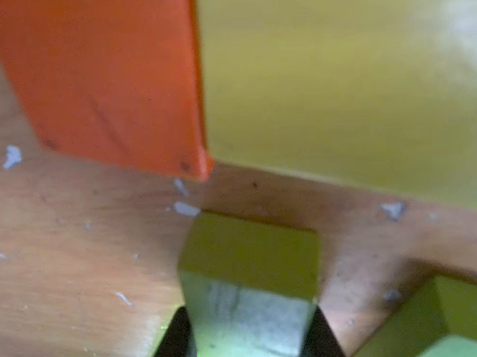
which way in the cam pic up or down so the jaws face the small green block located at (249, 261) up
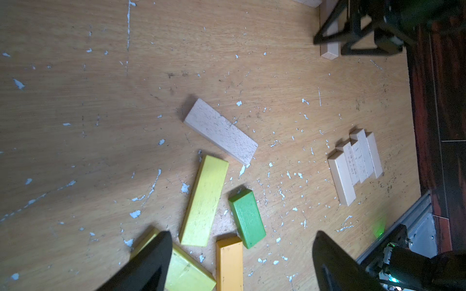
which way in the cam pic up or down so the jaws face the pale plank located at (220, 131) up
